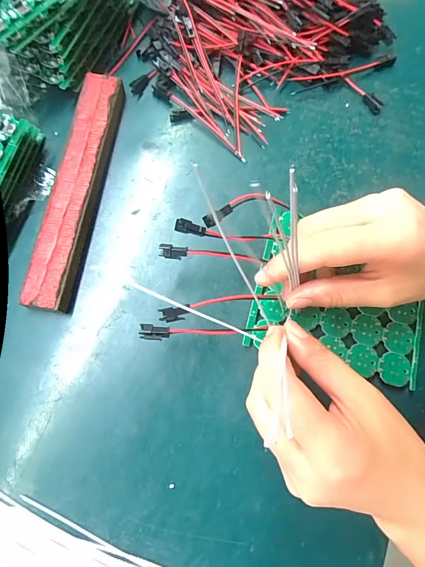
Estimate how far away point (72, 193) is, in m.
0.261
